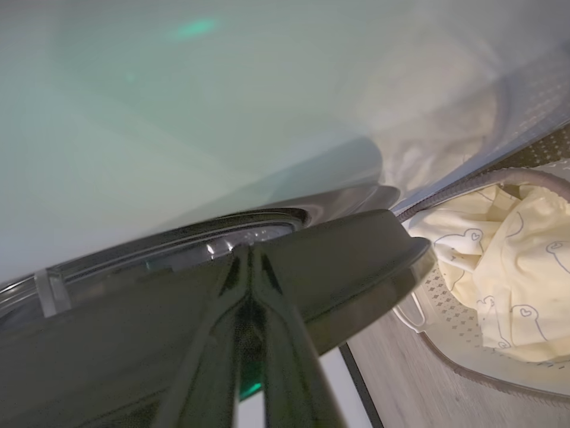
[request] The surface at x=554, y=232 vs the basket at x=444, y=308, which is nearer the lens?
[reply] surface at x=554, y=232
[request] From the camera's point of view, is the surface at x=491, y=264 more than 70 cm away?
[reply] Nope
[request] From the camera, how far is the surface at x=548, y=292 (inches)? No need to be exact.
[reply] 12
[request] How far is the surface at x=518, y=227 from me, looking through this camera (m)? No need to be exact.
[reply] 0.33
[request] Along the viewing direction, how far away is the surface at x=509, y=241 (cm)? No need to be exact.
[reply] 33
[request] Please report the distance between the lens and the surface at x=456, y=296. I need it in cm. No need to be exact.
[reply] 38
